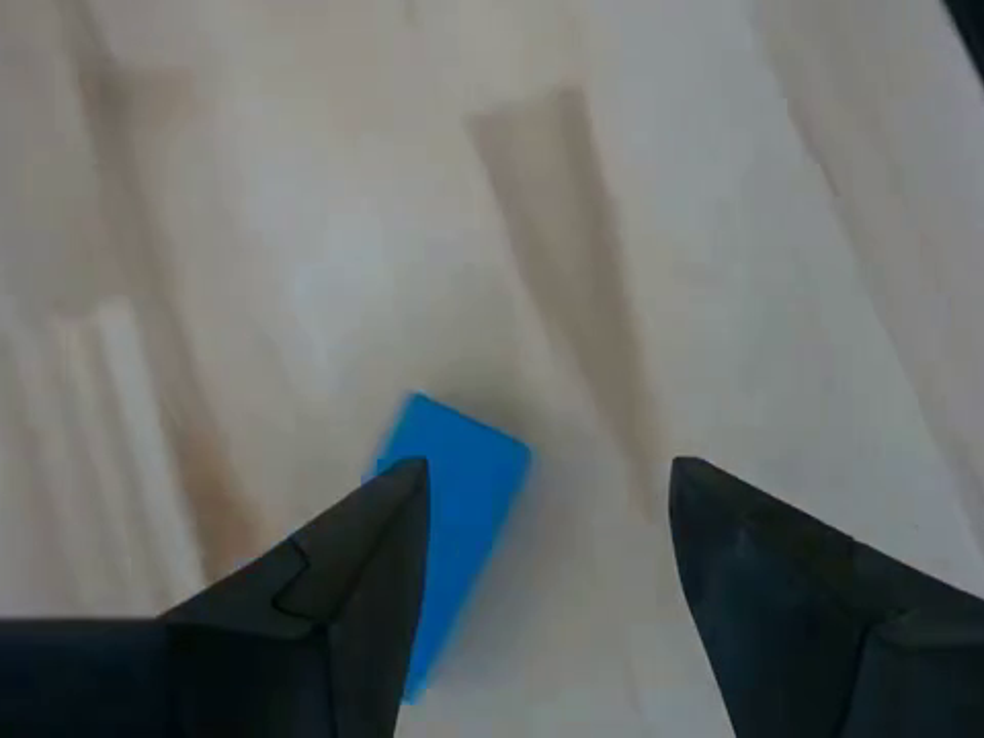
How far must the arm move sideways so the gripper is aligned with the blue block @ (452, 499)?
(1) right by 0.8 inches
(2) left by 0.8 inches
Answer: (2)
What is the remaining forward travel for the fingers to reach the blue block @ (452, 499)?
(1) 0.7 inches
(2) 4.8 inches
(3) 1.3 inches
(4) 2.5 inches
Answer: (3)
